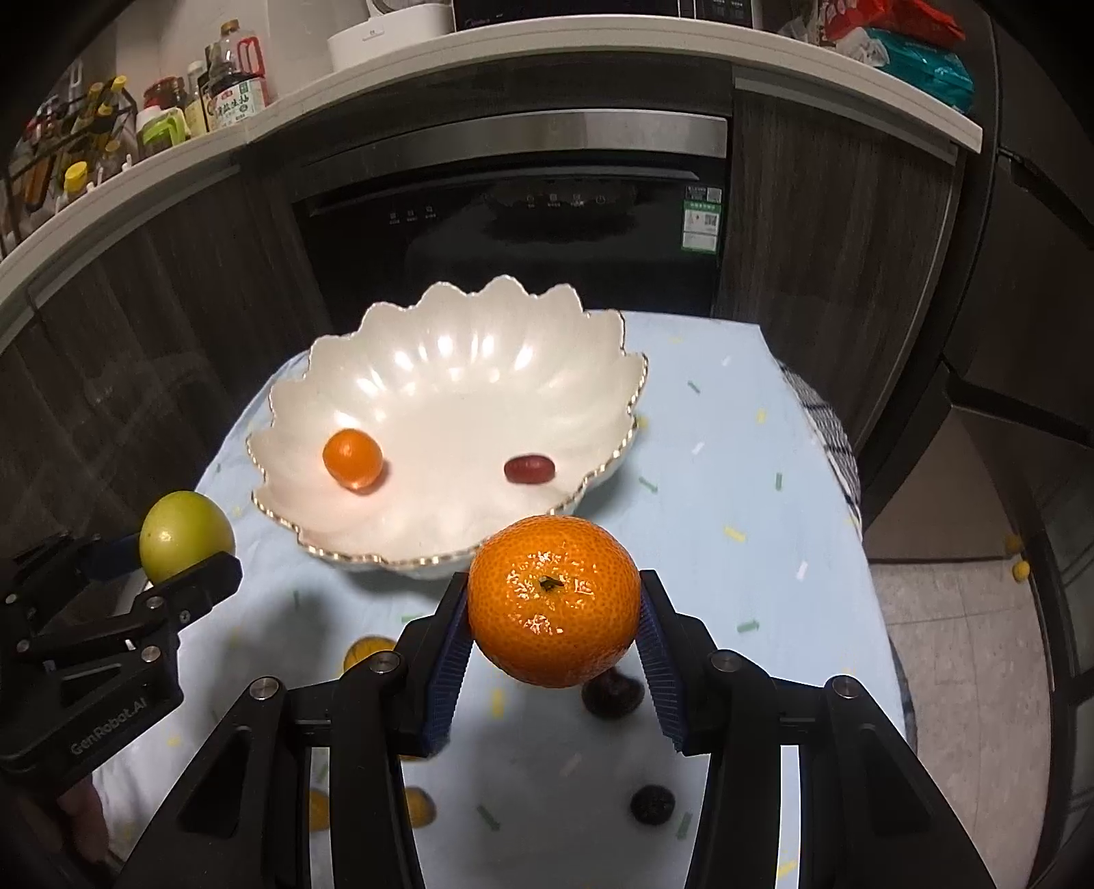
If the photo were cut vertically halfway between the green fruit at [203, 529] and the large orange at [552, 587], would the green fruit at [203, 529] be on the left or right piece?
left

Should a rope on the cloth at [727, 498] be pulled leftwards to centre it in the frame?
yes

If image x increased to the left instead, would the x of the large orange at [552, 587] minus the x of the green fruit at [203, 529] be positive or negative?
negative

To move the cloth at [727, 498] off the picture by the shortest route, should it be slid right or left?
right

